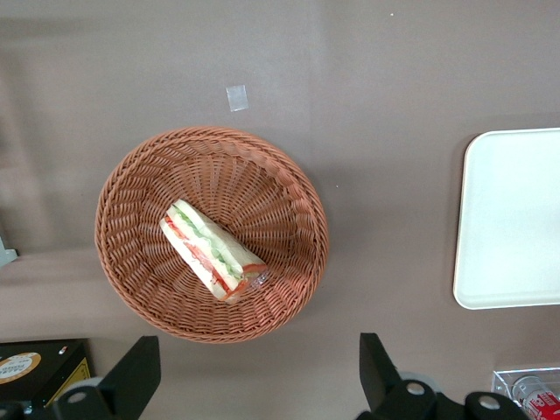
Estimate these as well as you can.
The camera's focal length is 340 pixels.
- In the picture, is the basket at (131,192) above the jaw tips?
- Yes.
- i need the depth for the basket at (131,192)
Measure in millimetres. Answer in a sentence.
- The distance between the lens and the basket is 436 mm.
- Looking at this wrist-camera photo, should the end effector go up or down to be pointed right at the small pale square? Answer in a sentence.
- In the camera picture, the vertical way to aim at the small pale square is up.
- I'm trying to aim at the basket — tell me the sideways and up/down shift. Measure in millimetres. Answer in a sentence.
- The in-plane displacement between the gripper axis and the basket amounts to 181 mm left and 35 mm up.
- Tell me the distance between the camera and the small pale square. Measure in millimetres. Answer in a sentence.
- The camera sees the small pale square at a depth of 441 mm.
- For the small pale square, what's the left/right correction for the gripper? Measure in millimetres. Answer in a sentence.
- I need to move sideways to line up with the small pale square, and the move is 46 mm left.
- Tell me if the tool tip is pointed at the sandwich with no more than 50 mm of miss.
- No
